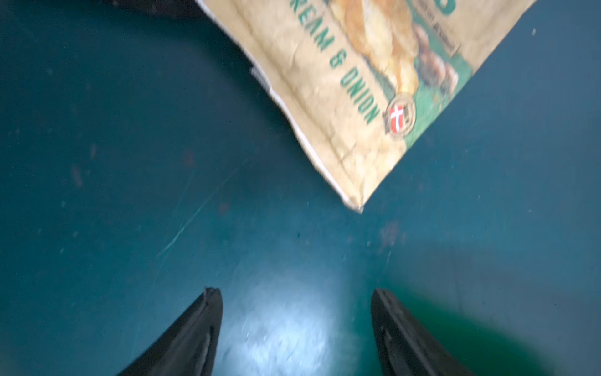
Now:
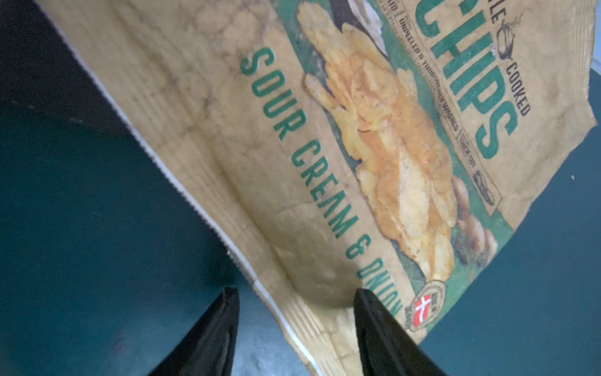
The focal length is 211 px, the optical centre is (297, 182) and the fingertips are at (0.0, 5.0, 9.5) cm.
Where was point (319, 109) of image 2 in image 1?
out of view
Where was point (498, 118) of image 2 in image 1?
out of view
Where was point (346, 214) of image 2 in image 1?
[326, 33]
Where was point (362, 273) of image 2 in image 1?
[345, 80]
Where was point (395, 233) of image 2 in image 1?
[365, 50]
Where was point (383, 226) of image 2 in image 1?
[355, 44]
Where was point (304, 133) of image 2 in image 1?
out of view
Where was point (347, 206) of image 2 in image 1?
[326, 28]
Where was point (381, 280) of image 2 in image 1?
[359, 87]
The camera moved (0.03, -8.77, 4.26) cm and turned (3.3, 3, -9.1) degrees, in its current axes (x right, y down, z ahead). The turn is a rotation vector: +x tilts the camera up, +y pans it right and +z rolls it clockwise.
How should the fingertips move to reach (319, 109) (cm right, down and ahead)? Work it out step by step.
Same point in image 1: out of view, so can't triangulate
Estimated depth ≈ 8.6 cm
Right of the camera ≈ 0.9 cm
Down from the camera ≈ -2.8 cm
From the fingertips = (right, down, depth) - fingertips = (0.9, -2.8, 8.6) - (0.0, 5.0, 9.5) = (0.9, -7.8, -0.9) cm
Between the fingers? no
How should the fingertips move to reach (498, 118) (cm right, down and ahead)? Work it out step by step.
Same point in image 1: out of view, so can't triangulate
Estimated depth ≈ 12.2 cm
Right of the camera ≈ 11.7 cm
Down from the camera ≈ -3.5 cm
From the fingertips = (right, down, depth) - fingertips = (11.7, -3.5, 12.2) - (0.0, 5.0, 9.5) = (11.7, -8.5, 2.7) cm
Between the fingers? no
